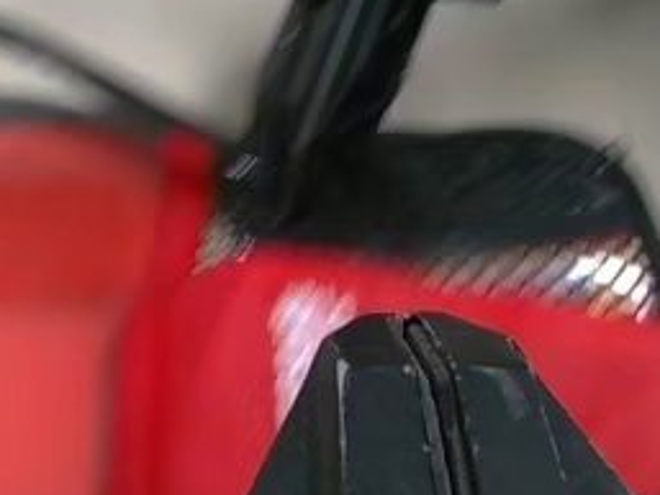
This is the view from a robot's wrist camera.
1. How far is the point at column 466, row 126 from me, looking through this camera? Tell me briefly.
Approximately 0.282m.
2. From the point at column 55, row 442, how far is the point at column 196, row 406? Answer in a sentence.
It comes to 0.030m.
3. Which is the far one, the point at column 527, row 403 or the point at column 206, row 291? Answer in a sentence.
It's the point at column 206, row 291.
